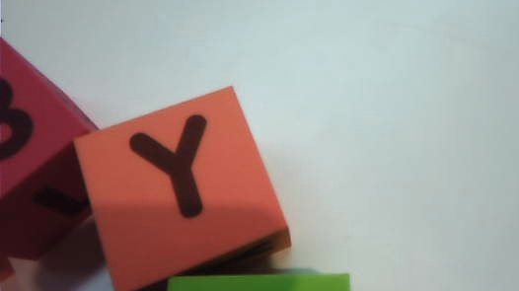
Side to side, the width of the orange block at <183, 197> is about 49 mm.
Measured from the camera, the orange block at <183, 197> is 132 mm away.
